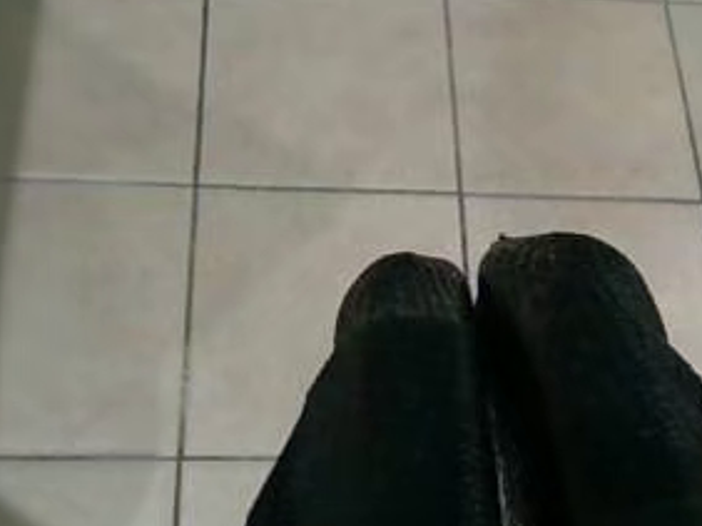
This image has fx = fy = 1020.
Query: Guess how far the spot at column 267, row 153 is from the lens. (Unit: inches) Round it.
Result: 29 inches
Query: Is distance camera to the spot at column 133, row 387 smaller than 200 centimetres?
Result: yes
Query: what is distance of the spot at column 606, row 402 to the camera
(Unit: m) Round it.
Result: 0.07 metres
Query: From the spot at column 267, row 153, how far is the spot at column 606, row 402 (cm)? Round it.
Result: 68 centimetres
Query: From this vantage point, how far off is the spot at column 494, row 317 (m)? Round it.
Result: 0.08 metres
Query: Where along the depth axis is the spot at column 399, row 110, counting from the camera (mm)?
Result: 761 millimetres
